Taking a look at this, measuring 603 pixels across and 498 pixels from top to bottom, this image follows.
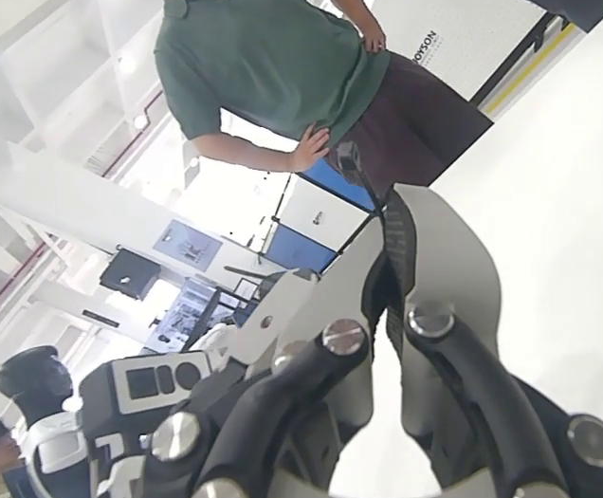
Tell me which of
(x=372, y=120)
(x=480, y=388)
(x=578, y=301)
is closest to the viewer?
(x=480, y=388)

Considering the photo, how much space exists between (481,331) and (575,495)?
34 millimetres

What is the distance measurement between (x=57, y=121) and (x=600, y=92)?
456.4cm

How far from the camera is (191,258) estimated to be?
3.781 meters

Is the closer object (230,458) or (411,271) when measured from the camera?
(230,458)

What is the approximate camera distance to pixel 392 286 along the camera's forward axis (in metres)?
0.109

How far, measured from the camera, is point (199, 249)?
149.87 inches

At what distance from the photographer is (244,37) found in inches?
39.25

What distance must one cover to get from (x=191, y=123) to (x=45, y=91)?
135.45 inches

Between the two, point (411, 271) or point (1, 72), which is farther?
point (1, 72)

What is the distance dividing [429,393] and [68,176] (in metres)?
4.030

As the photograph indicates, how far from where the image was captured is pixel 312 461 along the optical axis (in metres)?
0.083

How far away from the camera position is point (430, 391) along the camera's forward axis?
0.082 m

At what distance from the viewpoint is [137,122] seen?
189.11 inches

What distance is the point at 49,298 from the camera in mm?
4789

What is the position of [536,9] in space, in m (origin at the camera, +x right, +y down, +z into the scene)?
(1.194, -1.222, 1.929)

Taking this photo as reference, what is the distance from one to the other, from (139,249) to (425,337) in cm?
383.3

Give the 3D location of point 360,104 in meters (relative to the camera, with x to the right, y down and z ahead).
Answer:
(0.158, -0.353, 1.035)

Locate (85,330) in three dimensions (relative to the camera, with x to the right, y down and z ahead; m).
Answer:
(-2.060, 0.798, 4.909)

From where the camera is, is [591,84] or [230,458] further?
[591,84]

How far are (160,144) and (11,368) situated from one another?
12.041ft

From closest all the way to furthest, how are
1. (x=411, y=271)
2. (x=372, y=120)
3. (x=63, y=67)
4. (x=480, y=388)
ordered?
(x=480, y=388), (x=411, y=271), (x=372, y=120), (x=63, y=67)

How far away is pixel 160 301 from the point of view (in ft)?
13.348
